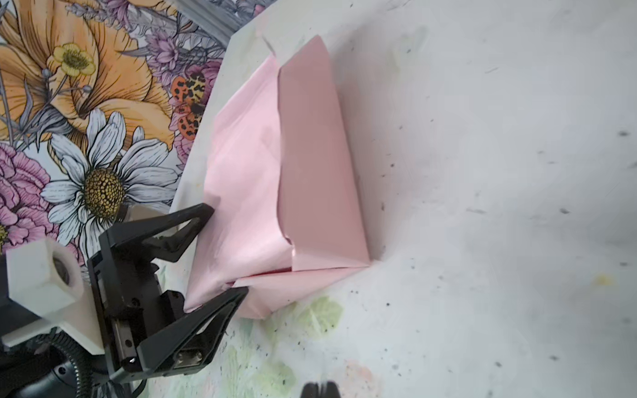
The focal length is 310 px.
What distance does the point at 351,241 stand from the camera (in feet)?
0.68

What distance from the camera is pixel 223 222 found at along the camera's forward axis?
0.24 m

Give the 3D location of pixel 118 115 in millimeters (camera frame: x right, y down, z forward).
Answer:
(-442, -170, 698)

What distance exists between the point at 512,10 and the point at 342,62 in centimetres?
16.9

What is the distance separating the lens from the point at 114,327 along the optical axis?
0.22 metres

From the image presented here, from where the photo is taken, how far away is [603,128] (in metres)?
0.14

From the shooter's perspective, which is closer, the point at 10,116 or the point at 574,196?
the point at 574,196

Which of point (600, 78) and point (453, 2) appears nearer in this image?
point (600, 78)

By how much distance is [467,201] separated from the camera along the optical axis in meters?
0.18

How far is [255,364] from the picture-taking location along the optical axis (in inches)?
11.10

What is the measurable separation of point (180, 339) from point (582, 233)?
0.24 meters

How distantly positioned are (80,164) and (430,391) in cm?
77.9

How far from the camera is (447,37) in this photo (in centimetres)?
23.6

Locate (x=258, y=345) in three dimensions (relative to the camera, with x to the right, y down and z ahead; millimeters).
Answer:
(-58, 134, 289)

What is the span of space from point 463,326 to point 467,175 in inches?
3.22

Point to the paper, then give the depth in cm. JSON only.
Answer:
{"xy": [283, 171], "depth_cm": 19.2}

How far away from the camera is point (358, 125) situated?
281 mm

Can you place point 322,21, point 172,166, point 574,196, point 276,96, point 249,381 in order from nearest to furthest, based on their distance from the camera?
1. point 574,196
2. point 276,96
3. point 249,381
4. point 322,21
5. point 172,166
